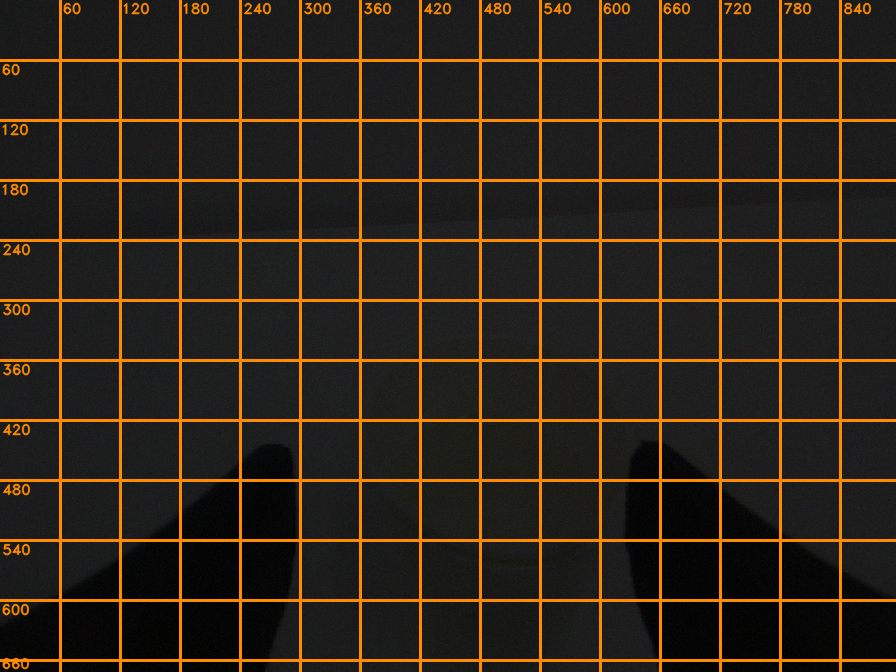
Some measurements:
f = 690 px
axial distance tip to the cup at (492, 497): 3.4 in
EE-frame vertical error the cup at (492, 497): down: 2.5 in
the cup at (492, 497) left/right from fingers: right: 0.5 in
